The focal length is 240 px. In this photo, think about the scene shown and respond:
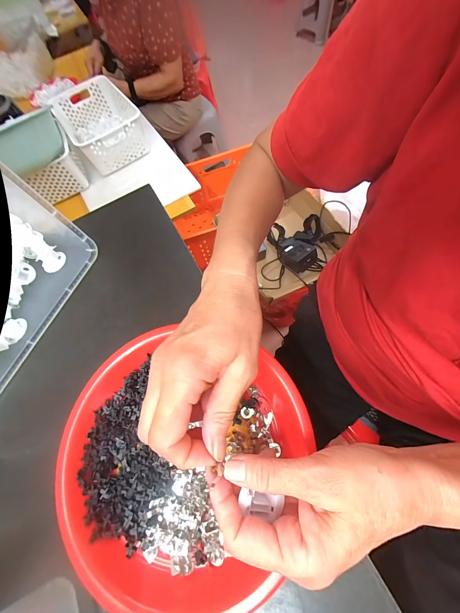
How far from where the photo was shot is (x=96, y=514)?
216 millimetres

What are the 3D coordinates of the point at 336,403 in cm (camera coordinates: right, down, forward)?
(16.8, 15.3, 38.0)

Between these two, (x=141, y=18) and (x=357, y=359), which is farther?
(x=141, y=18)

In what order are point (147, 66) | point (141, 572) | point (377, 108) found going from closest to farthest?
point (377, 108)
point (141, 572)
point (147, 66)

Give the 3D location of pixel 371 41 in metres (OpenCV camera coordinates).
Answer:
(0.089, -0.167, 0.152)

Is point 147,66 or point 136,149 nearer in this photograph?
point 136,149

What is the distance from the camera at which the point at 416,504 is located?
0.445 feet

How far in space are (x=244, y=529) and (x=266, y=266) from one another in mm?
665

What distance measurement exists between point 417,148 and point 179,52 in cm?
117.5

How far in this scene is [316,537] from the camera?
0.132 m

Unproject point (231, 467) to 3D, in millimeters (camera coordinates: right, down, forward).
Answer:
(1, 106, 160)

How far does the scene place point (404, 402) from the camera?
0.986 feet

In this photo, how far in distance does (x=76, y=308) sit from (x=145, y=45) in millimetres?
1050

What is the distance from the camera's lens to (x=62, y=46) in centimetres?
135.5

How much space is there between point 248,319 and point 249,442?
13.4cm

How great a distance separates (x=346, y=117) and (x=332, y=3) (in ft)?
8.873

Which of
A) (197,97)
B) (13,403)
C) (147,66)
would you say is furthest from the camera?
(197,97)

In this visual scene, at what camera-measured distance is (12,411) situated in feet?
0.944

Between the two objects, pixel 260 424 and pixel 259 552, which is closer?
pixel 259 552

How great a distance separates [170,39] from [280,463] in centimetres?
126.5

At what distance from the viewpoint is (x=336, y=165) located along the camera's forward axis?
0.216m

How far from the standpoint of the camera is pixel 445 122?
14.6 centimetres

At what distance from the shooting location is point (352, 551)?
12.7 cm
